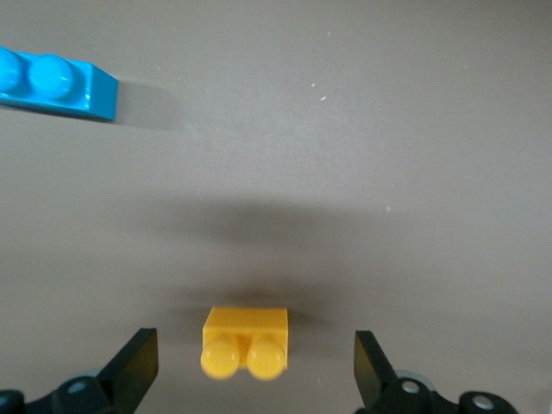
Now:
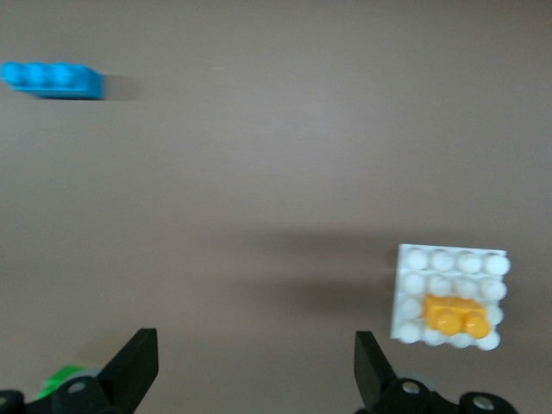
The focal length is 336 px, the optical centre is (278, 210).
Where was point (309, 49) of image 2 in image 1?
[472, 95]
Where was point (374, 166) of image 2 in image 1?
[537, 277]
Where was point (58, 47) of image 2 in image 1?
[52, 29]
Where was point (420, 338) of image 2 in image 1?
out of view
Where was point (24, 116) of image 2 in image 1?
out of view
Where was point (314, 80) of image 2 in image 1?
[472, 143]
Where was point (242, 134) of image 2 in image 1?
[352, 211]
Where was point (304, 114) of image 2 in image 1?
[449, 191]
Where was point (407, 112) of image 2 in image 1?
out of view
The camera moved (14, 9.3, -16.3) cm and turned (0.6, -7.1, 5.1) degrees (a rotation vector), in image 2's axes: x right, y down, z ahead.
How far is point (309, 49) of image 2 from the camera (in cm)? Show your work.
Same point in image 1: (472, 95)
Lens distortion: small
Without the rotation = (472, 95) rotated by (-0.6, 7.1, -5.1) degrees = (519, 69)
Parallax in x = 519 - 309 = 210 px
Pixels from centre = 519 - 278 = 241 px
Depth = (focal length * move right - pixels from centre * move ahead) / parallax = (336 * 14 - 241 * (-16.3)) / 210 = (4704 - (-3928.3)) / 210 = 8632.3 / 210 = 41.1 cm
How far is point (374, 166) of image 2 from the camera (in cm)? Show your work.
Same point in image 1: (537, 277)
Lens distortion: small
Without the rotation = (537, 277) rotated by (-0.6, 7.1, -5.1) degrees = (617, 261)
Parallax in x = 617 - 374 = 243 px
Pixels from centre = 617 - 278 = 339 px
Depth = (focal length * move right - pixels from centre * move ahead) / parallax = (336 * 14 - 339 * (-16.3)) / 243 = (4704 - (-5525.7)) / 243 = 10229.7 / 243 = 42.1 cm
